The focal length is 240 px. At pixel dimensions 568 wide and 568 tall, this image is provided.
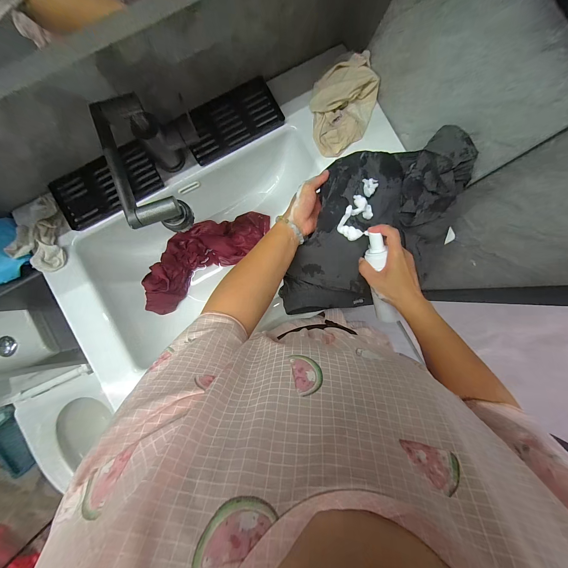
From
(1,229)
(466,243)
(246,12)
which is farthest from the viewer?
(466,243)

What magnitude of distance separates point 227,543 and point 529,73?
0.53 metres

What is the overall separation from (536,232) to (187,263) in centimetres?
75.6

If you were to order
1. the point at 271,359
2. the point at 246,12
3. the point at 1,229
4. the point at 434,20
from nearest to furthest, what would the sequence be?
the point at 271,359, the point at 434,20, the point at 246,12, the point at 1,229

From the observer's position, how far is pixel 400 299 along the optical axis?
14.44 inches

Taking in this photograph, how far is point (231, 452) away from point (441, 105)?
0.56m

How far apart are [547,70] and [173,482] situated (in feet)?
1.74

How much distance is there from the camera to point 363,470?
15.3 centimetres

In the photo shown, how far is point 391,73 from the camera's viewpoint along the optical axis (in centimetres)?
46.5

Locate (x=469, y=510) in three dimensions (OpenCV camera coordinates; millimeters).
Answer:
(112, 137, 146)

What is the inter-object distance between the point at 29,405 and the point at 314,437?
48.45 inches

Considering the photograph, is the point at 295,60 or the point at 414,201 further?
the point at 295,60

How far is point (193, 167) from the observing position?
512mm

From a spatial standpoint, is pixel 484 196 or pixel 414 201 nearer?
pixel 414 201

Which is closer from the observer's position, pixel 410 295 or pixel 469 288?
pixel 410 295

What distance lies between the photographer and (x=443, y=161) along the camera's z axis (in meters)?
0.37

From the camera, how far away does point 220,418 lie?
181 millimetres

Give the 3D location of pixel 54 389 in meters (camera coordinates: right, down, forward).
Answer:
(-0.876, 0.405, 0.922)

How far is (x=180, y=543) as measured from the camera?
125 mm

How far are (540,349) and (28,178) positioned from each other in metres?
2.12

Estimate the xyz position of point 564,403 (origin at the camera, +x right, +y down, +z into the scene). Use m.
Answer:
(1.452, 0.619, 1.247)

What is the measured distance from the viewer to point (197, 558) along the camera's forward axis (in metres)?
0.12

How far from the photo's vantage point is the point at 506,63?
303mm
